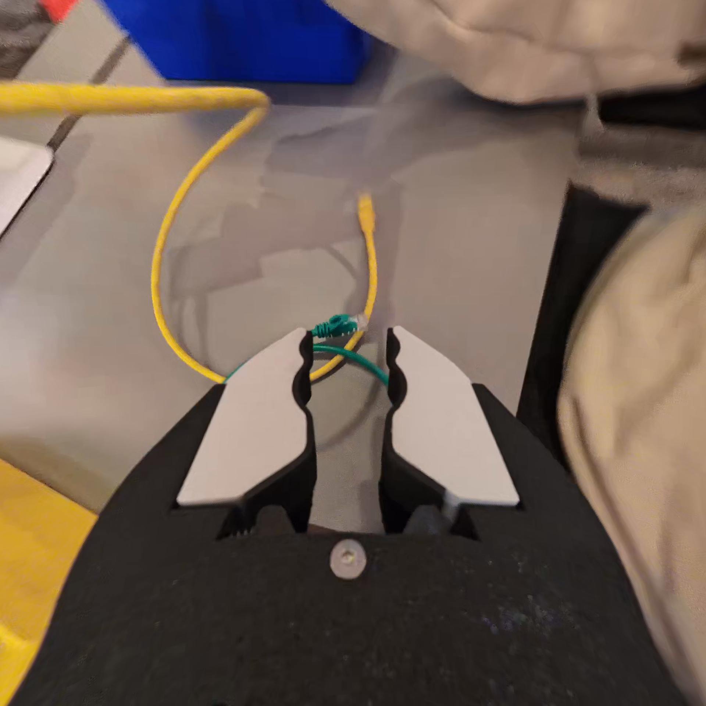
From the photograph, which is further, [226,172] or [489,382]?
[226,172]

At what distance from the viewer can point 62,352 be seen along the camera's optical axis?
283mm

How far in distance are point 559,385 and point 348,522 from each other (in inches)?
8.55

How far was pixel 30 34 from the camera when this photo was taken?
6.220 ft

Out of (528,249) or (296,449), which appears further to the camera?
(528,249)

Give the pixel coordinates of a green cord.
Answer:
(363, 363)

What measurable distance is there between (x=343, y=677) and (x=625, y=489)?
0.253m

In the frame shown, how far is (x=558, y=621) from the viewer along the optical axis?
42 millimetres

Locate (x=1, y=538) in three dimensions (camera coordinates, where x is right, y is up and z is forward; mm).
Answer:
(-202, -107, 171)

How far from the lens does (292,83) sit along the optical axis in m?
0.332

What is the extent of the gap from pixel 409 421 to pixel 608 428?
8.65 inches

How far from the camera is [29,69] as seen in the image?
1.442ft

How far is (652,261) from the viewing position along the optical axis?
0.779 ft

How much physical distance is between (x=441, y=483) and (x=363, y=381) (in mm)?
161

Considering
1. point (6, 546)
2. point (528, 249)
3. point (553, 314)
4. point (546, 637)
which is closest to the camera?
point (546, 637)

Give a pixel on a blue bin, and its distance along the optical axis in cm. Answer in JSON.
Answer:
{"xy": [248, 38], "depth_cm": 29.9}

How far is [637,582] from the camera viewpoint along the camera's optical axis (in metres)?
0.197

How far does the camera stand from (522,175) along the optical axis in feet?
0.815

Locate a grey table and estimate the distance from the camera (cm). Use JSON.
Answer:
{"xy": [458, 248], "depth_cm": 24.0}

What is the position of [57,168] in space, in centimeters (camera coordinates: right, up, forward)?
(-36.2, 22.6, 36.3)
